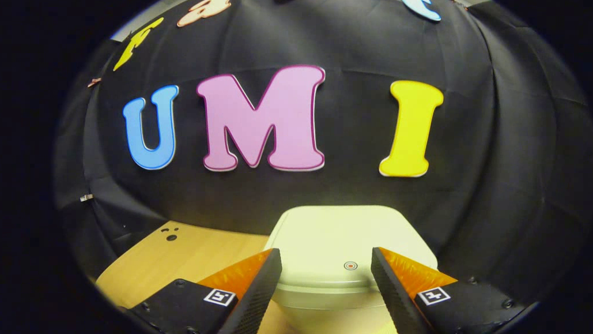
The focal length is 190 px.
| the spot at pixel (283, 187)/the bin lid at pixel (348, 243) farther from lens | spot at pixel (283, 187) |
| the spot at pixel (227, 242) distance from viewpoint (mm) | 639 |
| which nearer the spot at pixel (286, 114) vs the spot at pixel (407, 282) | spot at pixel (407, 282) |
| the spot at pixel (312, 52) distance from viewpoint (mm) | 373 |
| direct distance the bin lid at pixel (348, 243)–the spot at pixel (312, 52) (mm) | 462 |
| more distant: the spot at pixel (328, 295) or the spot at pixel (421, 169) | spot at pixel (421, 169) |
